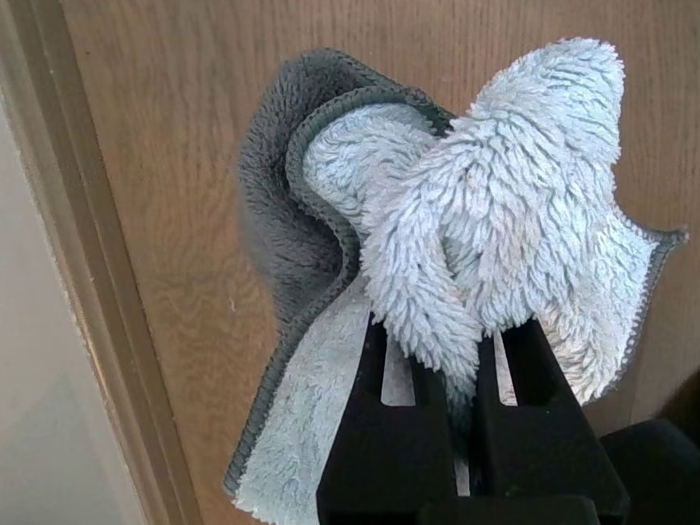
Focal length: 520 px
d(the baseboard at column 87, row 258, point column 635, row 68) - 0.472 m
the baseboard at column 87, row 258 camera depth - 0.443 m
direct distance point column 99, row 99–point column 378, row 164 - 0.400 m
distance point column 136, row 67 to point column 95, row 210 - 0.122 m
